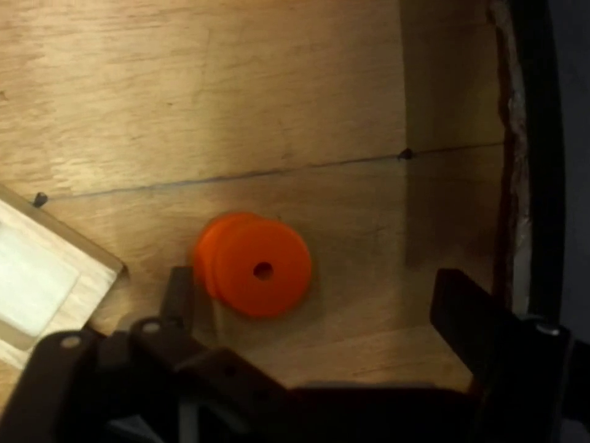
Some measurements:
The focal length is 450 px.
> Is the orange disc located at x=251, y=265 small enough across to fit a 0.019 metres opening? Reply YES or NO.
NO
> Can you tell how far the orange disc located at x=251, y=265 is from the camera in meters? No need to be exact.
0.16 metres
